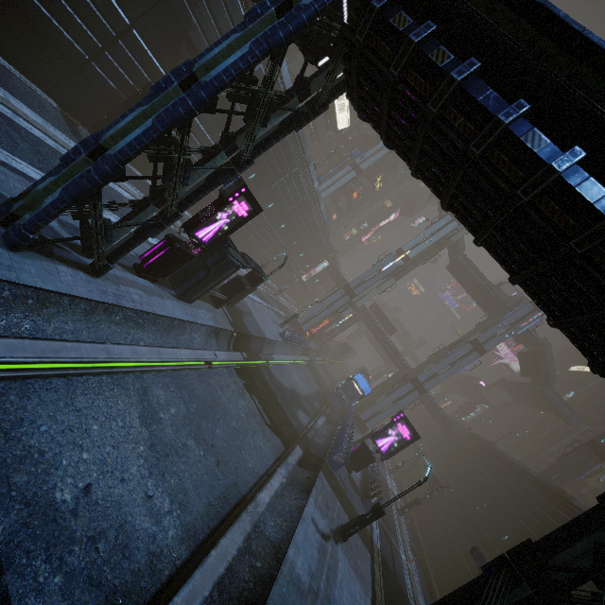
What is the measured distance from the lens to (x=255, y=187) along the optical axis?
1268 inches

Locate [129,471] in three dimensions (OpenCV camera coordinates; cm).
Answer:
(-475, 465, 834)

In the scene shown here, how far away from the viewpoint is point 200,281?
15211 millimetres

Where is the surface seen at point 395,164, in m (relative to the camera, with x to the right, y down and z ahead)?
(20.30, -30.19, 65.94)

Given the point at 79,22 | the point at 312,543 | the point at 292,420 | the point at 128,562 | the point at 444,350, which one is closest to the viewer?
the point at 128,562

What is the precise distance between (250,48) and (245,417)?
50.4 feet

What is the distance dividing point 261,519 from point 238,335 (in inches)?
446

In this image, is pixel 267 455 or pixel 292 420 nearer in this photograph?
pixel 267 455

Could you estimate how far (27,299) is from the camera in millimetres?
7902

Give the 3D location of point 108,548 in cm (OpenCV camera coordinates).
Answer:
(-431, 546, 671)

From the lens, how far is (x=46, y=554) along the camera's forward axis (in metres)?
5.74

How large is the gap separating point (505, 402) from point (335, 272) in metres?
46.1

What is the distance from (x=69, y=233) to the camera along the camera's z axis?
10602 mm

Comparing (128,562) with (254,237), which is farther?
(254,237)

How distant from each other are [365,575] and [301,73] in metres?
21.4

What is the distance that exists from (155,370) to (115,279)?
12.3 ft

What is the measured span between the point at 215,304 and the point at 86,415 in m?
11.7

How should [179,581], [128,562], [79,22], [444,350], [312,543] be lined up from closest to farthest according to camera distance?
[128,562]
[179,581]
[312,543]
[79,22]
[444,350]

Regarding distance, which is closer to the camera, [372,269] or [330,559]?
[330,559]

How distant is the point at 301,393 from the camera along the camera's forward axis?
2972cm

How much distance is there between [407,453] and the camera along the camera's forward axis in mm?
57250

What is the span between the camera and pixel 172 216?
10.1m

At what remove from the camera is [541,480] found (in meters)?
30.0
